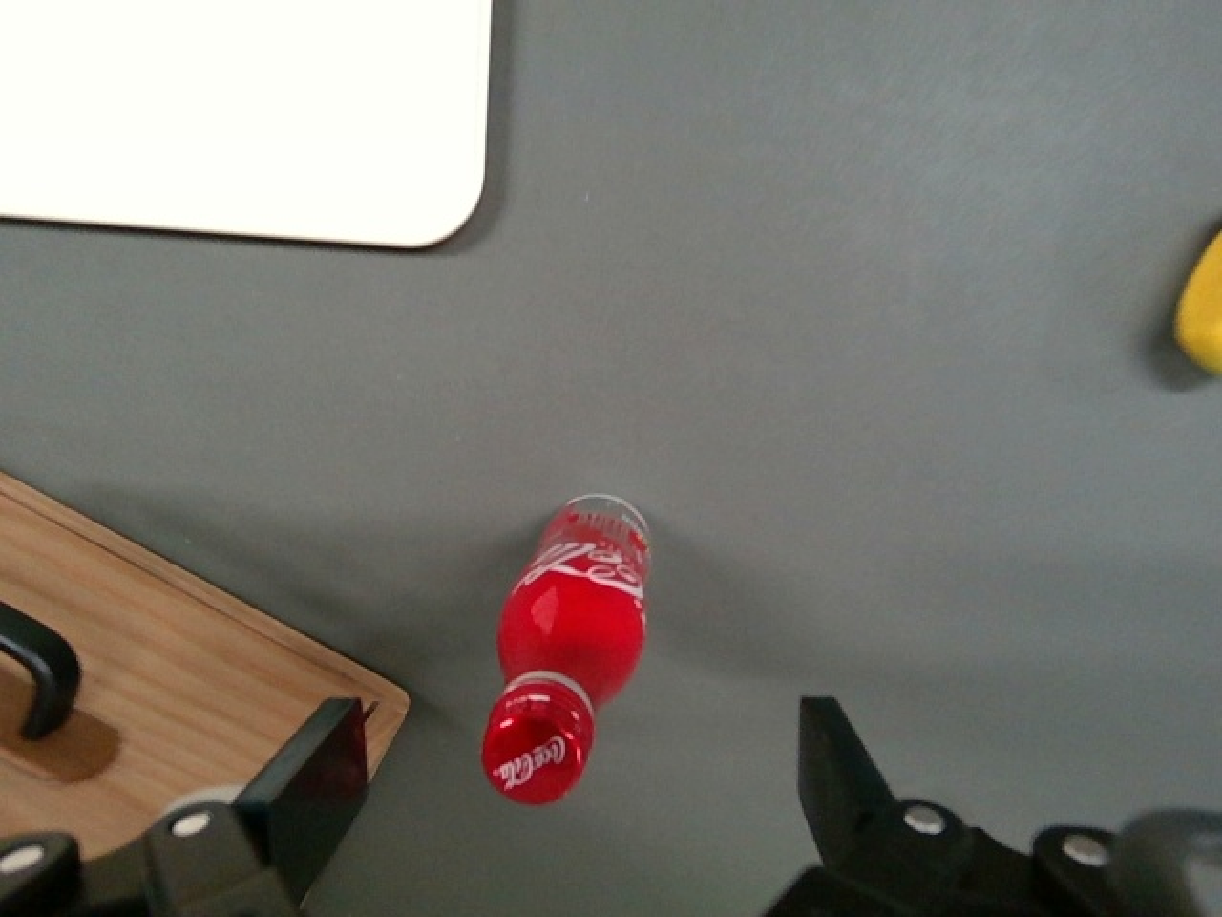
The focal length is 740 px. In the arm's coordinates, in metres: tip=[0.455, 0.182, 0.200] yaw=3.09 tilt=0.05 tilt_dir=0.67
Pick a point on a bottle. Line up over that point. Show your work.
Bottle: at (569, 631)
Spot straight below the gripper: (607, 548)
Error right in the image ~ -0.010 m
Error up in the image ~ -0.015 m
Image right, in the arm's axes = (cos(yaw), sin(yaw)) = (cos(3.09), sin(3.09)) = (-0.999, 0.052)
Image up, in the arm's axes = (-sin(yaw), cos(yaw)) = (-0.052, -0.999)
Move = error right * image right + error up * image up = -0.010 * (-0.999, 0.052) + (-0.015) * (-0.052, -0.999) = (0.011, 0.014) m
Target = tip + move = (0.455, 0.182) + (0.011, 0.014) = (0.466, 0.196) m
Length of the move = sqrt(0.011**2 + 0.014**2) = 0.018 m
Lined up before moving (within 0.02 m)? 0.018 < 0.02, so yes
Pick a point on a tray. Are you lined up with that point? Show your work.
Tray: at (247, 134)
Spot straight below the gripper: (607, 548)
Error right in the image ~ -0.166 m
Error up in the image ~ 0.174 m
Image right, in the arm's axes = (cos(yaw), sin(yaw)) = (cos(3.09), sin(3.09)) = (-0.999, 0.052)
Image up, in the arm's axes = (-sin(yaw), cos(yaw)) = (-0.052, -0.999)
Move = error right * image right + error up * image up = -0.166 * (-0.999, 0.052) + 0.174 * (-0.052, -0.999) = (0.157, -0.182) m
Target = tip + move = (0.455, 0.182) + (0.157, -0.182) = (0.612, 0.000) m
Length of the move = sqrt(0.157**2 + (-0.182)**2) = 0.240 m
Lined up (within 0.02 m)? 0.240 >= 0.02, so no
